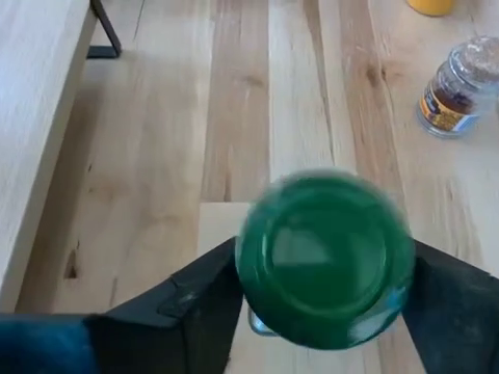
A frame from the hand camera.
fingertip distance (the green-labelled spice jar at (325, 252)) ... 3.1 cm.
